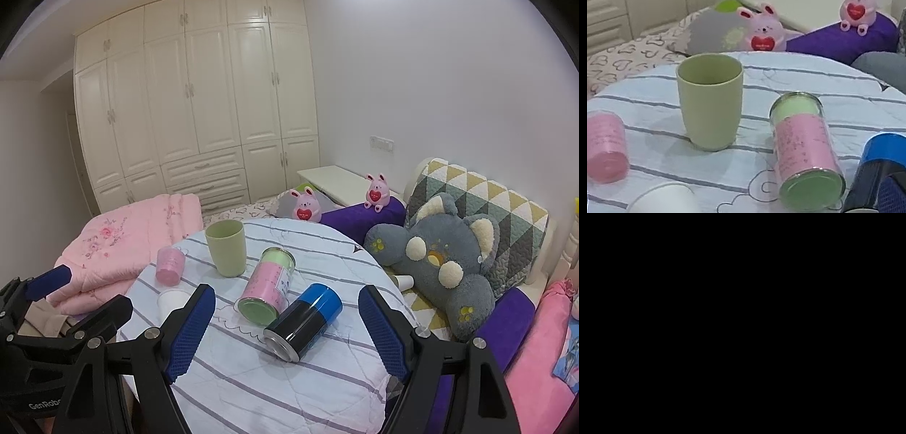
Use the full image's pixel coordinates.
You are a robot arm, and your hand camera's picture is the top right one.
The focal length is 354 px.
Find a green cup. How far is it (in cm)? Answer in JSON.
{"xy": [710, 100], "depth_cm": 39.0}
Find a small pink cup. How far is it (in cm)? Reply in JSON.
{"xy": [600, 147], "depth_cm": 37.2}
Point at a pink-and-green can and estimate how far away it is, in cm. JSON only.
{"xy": [804, 153], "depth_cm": 33.0}
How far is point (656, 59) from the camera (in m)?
1.56
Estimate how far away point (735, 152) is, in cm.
43.0
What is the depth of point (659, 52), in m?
1.61
